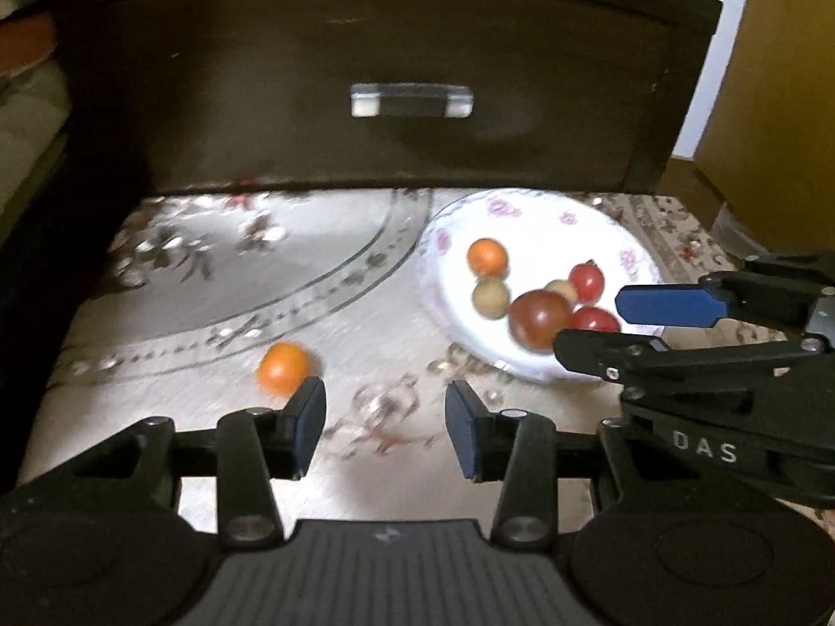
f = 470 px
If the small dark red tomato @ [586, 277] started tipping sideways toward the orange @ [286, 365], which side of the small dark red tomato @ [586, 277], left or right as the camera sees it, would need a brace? Left.
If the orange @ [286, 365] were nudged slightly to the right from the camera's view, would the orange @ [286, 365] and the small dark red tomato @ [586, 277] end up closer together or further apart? Closer together.
